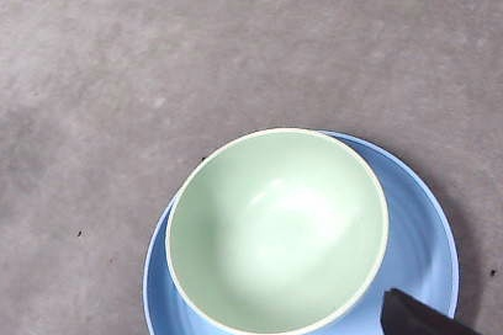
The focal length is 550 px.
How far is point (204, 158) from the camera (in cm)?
45.2
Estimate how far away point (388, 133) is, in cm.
39.6
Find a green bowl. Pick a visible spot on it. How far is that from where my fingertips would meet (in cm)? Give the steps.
Where the fingertips would meet: pixel (181, 309), depth ≈ 12.3 cm
Green bowl: pixel (279, 221), depth ≈ 39.6 cm
Ahead = object depth − fingertip depth = 39.6 − 12.3 = 27.3 cm
Right of the fingertips ≈ 7.1 cm
Down from the fingertips ≈ 0.3 cm
Total distance = √(ahead² + right² + down²) = √(27.3² + 7.1² + 0.3²) = 28.2 cm
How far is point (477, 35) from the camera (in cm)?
40.2
